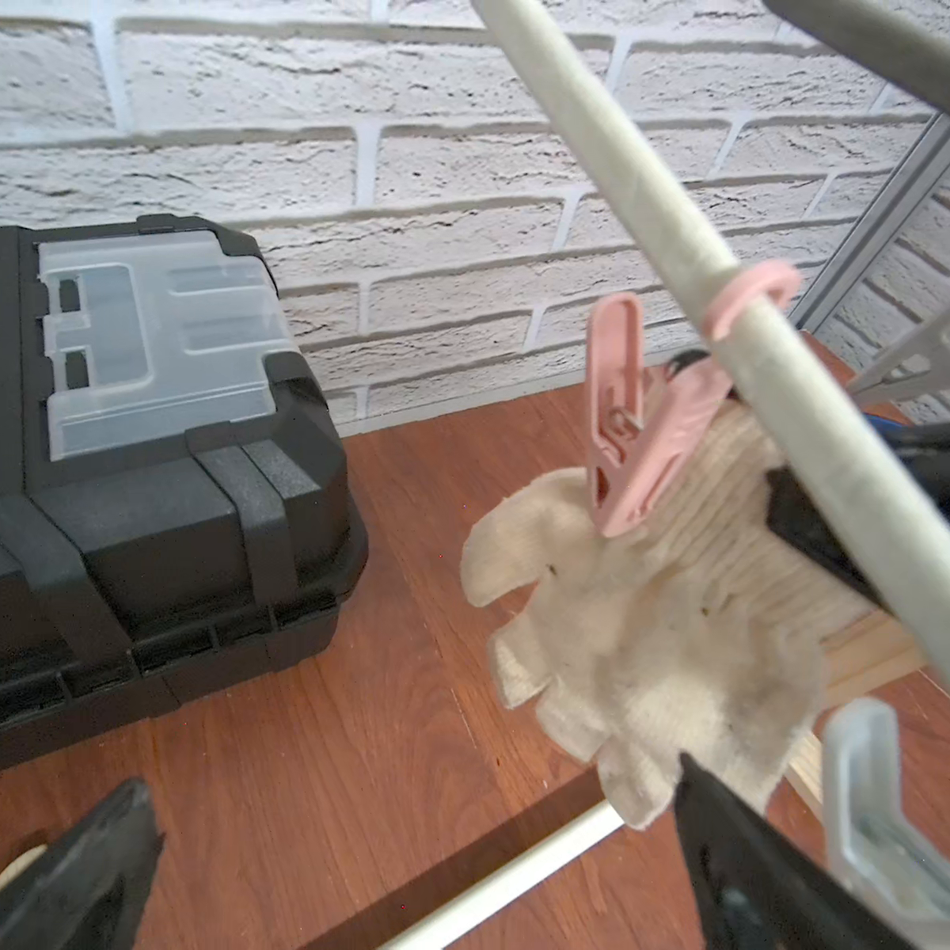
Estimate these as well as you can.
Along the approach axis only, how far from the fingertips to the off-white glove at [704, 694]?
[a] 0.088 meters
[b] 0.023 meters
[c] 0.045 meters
c
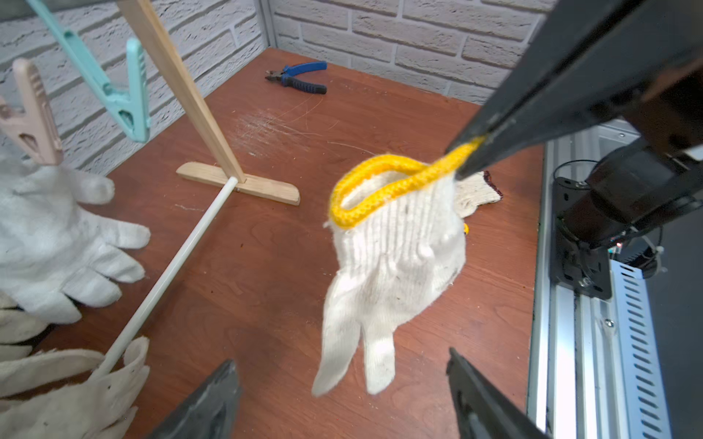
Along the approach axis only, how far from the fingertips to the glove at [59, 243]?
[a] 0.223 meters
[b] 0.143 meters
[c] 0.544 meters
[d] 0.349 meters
b
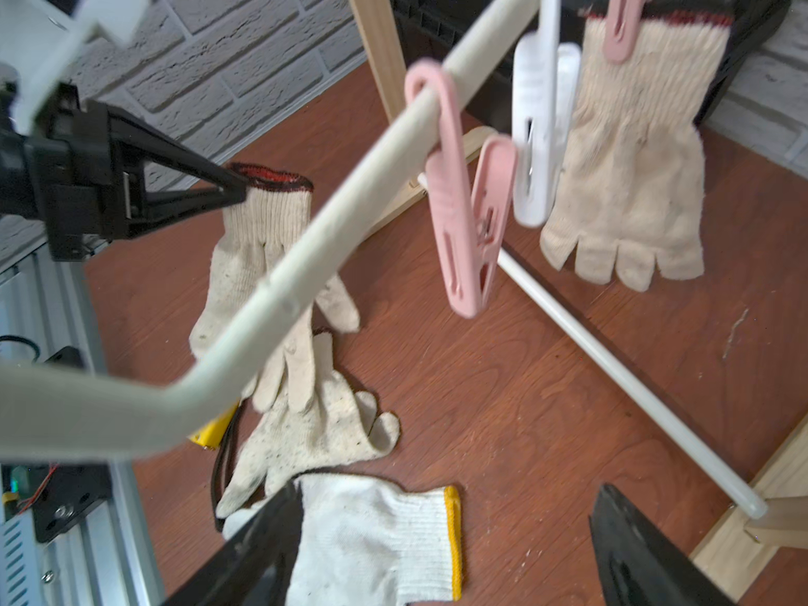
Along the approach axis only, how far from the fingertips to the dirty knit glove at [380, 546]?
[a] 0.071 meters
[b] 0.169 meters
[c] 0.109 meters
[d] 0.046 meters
c
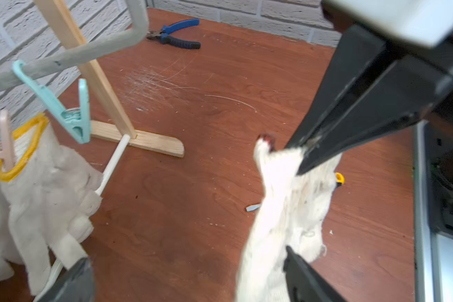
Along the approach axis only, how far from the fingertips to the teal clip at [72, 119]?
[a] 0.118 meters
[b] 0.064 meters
a
